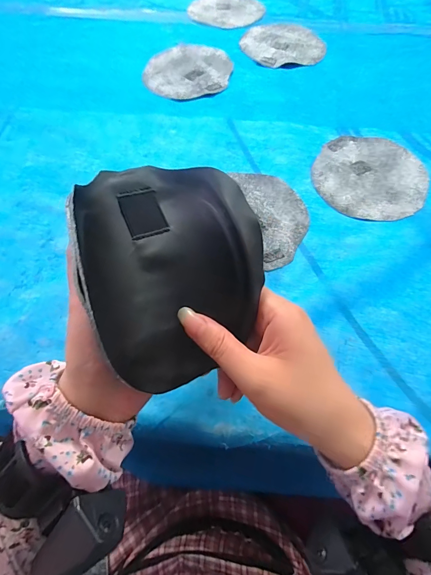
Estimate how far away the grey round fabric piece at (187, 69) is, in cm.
55.3
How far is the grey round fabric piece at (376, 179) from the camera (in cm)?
43.6
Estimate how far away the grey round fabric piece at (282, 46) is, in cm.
58.6
